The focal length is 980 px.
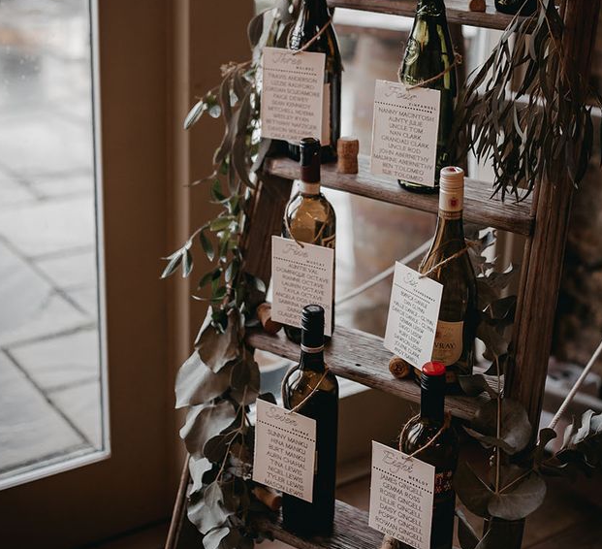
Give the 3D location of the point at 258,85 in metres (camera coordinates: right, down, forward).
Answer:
(-0.07, -0.29, 1.52)

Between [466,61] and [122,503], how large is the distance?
1.26 meters

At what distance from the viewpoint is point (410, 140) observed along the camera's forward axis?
135 centimetres

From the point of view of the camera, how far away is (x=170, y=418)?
2119 mm

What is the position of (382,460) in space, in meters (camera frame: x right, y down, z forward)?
(0.12, 0.26, 1.40)

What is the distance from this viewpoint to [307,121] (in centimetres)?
146

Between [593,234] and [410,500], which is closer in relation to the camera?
[410,500]

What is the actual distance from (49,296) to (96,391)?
9.3 inches

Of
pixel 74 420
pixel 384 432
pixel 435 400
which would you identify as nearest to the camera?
pixel 435 400

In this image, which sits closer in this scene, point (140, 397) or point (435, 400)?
point (435, 400)

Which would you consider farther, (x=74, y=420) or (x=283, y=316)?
(x=74, y=420)

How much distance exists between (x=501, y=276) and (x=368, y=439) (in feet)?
3.56

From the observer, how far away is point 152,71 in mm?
1854

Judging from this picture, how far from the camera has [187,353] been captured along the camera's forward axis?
202cm

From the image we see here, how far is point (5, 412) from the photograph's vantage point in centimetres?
198

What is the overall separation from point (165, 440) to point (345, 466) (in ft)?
1.71

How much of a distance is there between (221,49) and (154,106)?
0.17 m

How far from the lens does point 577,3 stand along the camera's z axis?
1222 mm

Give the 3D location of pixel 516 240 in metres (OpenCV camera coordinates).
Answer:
(0.54, -0.09, 2.48)

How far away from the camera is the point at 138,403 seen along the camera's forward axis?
2066 mm

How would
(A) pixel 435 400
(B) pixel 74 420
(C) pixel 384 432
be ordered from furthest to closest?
(C) pixel 384 432 → (B) pixel 74 420 → (A) pixel 435 400

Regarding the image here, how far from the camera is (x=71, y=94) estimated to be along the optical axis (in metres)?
1.84

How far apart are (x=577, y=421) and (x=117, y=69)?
1.02 meters
